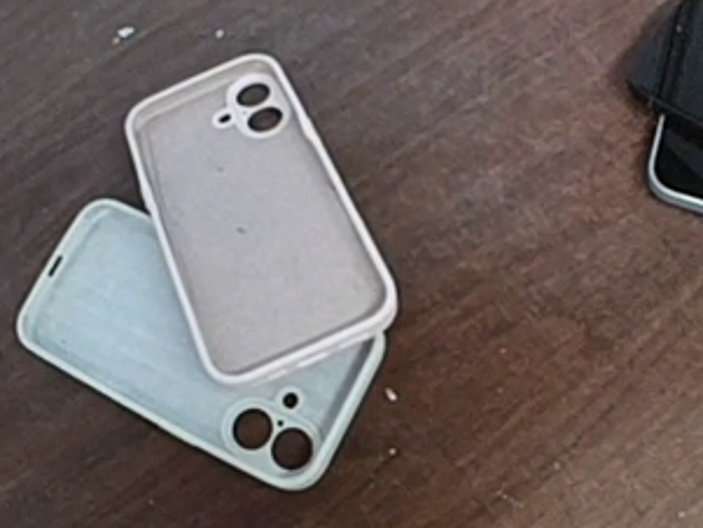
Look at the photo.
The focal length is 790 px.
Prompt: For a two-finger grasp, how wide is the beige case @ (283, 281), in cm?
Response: 7.6

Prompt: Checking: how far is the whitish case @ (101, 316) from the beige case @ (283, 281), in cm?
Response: 8.5

